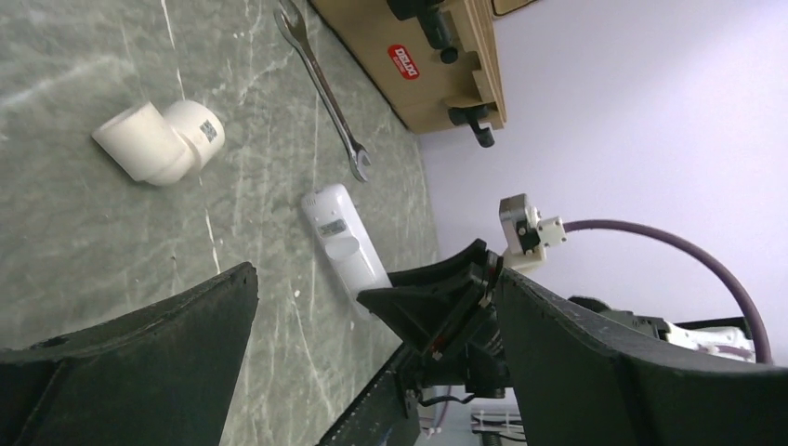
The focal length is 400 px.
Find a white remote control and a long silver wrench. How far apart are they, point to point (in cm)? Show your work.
White remote control: at (326, 203), depth ≈ 35.7 cm
Long silver wrench: at (288, 18), depth ≈ 41.4 cm
Difference across the image ≈ 20.2 cm
Depth difference = 41.4 - 35.7 = 5.7 cm
Total distance = √(difference across the image² + depth difference²) = √(20.2² + 5.7²) = 21.0 cm
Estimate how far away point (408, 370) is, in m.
0.551
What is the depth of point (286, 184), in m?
0.372
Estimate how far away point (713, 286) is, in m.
0.711
